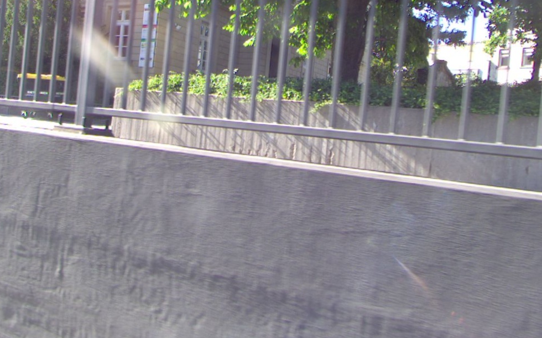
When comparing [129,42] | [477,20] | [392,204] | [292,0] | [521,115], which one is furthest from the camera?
[521,115]

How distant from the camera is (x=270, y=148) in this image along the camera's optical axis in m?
8.53

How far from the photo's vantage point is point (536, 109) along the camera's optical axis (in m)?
7.17

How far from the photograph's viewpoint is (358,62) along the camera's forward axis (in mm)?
11134

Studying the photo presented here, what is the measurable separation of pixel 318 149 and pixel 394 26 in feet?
22.3

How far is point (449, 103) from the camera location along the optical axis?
7.76m

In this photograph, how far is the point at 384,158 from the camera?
7.76 meters

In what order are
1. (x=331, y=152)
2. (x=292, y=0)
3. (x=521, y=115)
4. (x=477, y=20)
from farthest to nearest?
(x=331, y=152)
(x=521, y=115)
(x=292, y=0)
(x=477, y=20)

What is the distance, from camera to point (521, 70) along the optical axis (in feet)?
186

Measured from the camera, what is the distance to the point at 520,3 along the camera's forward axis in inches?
79.2

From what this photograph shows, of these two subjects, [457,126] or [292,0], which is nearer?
[292,0]

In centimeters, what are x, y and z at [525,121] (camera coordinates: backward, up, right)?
(-703, 58, 313)

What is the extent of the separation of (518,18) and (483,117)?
18.2 ft

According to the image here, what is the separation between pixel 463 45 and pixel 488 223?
57.4 ft

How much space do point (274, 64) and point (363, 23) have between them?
53.8 feet

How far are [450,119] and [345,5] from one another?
5.46m

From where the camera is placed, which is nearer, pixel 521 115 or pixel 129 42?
pixel 129 42

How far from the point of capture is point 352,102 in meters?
8.22

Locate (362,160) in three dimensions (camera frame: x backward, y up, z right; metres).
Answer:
(-7.93, 0.12, 1.29)

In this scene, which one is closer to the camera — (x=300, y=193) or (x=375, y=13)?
(x=375, y=13)

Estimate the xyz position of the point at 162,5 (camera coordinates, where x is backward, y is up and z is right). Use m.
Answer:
(-10.68, 3.17, -2.18)

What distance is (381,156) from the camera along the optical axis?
779 centimetres

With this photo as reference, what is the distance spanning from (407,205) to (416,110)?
1.88 metres
